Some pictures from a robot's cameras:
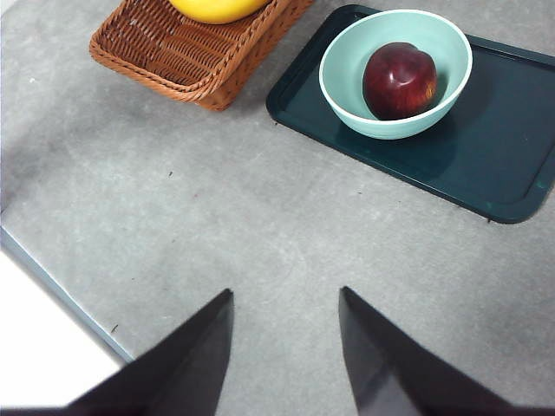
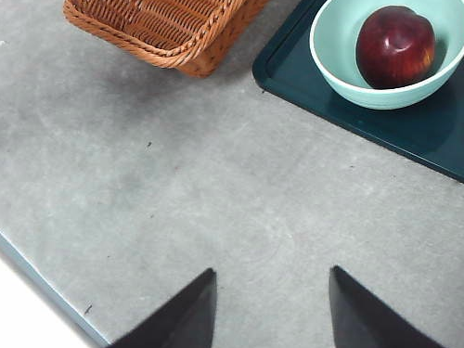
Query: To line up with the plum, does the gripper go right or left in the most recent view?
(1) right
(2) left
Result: 1
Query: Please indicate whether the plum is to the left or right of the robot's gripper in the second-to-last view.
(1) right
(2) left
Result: 1
